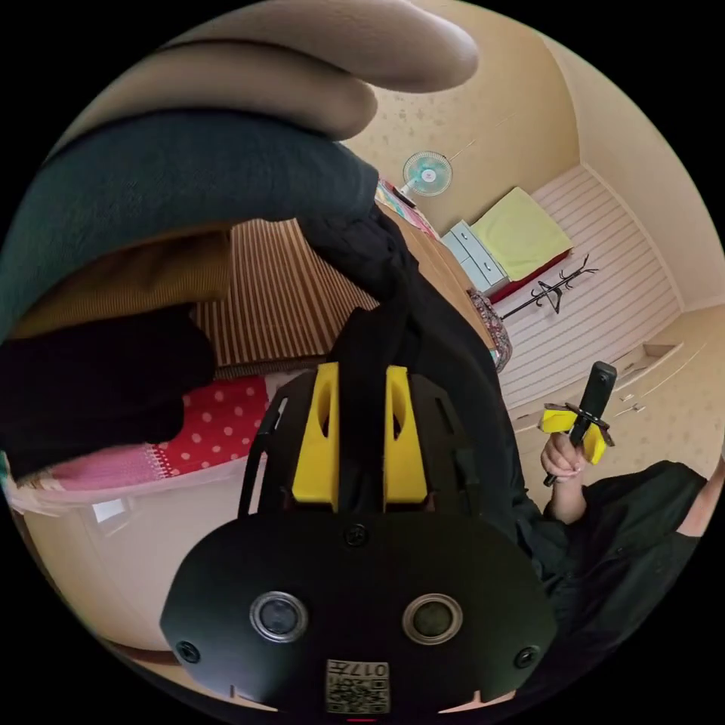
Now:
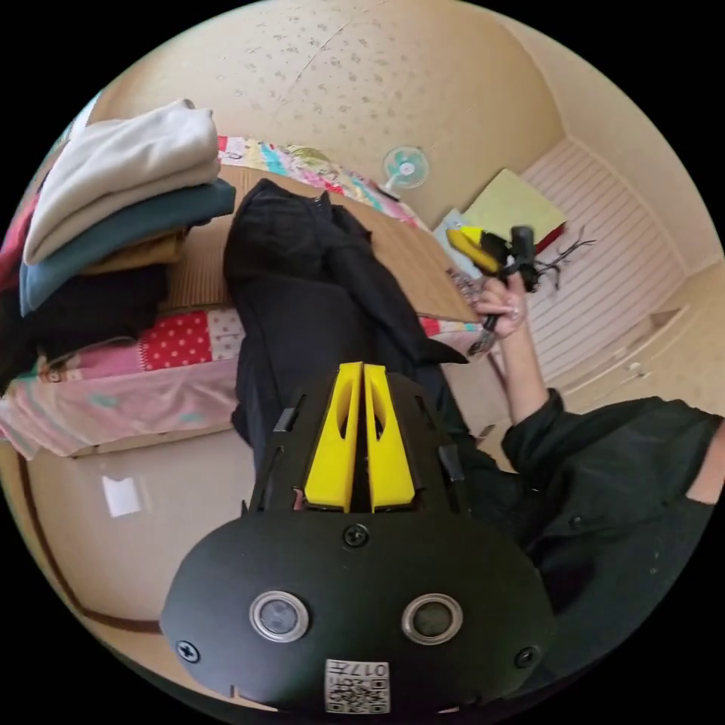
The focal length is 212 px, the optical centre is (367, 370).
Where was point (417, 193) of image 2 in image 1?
[432, 201]
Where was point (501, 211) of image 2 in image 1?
[509, 229]
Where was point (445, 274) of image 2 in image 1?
[467, 295]
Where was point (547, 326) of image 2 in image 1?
[543, 345]
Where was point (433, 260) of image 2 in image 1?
[455, 278]
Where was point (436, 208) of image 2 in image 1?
[445, 217]
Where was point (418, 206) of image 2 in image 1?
[430, 214]
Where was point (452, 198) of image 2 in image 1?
[462, 210]
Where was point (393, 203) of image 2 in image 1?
[411, 209]
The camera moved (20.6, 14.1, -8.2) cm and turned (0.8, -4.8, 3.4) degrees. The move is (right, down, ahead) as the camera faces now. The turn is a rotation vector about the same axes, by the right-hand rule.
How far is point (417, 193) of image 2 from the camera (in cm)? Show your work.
Match in image 1: (432, 201)
Lens distortion: too large to triangulate
Depth: about 222.6 cm
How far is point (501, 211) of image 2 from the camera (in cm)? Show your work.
Match in image 1: (509, 229)
Lens distortion: too large to triangulate
Depth: about 223.1 cm
